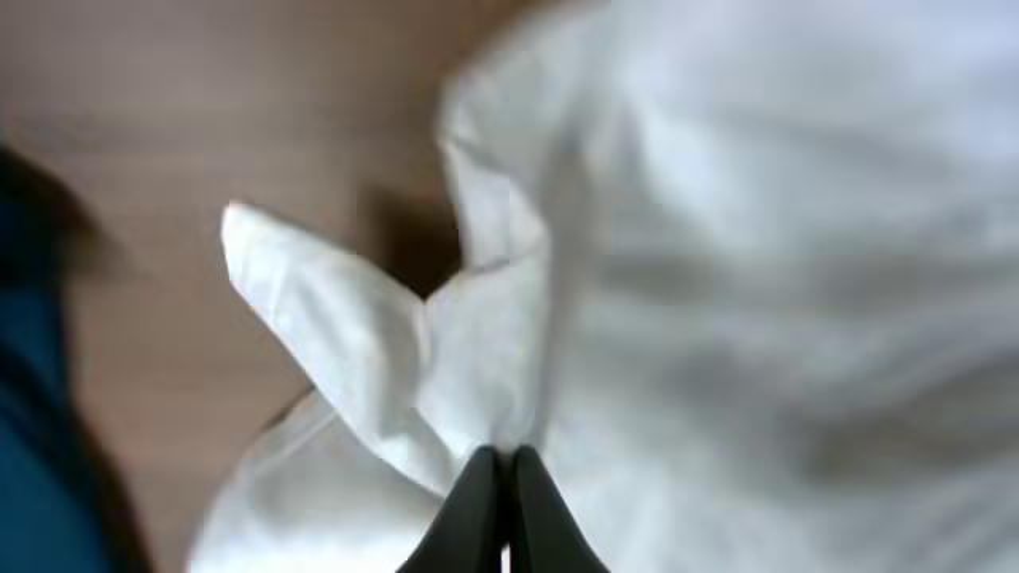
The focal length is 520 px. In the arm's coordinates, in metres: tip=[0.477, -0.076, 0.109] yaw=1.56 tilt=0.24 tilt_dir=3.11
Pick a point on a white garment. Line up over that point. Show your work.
White garment: at (720, 320)
Going straight down, the gripper lands at: (506, 319)
Gap right in the image ≈ 0.085 m
Gap up in the image ≈ -0.003 m
Image right, in the arm's axes = (cos(yaw), sin(yaw)) = (cos(1.56), sin(1.56)) = (0.011, 1.000)
Image up, in the arm's axes = (-sin(yaw), cos(yaw)) = (-1.000, 0.011)
Move = gap right * image right + gap up * image up = 0.085 * (0.011, 1.000) + (-0.003) * (-1.000, 0.011) = (0.004, 0.085) m
Goal = tip + move = (0.477, -0.076) + (0.004, 0.085) = (0.481, 0.009) m
Length of the move = sqrt(0.004^2 + 0.085^2) = 0.085 m
Lined up to begin with (within 0.02 m)? 0.085 >= 0.02, so no
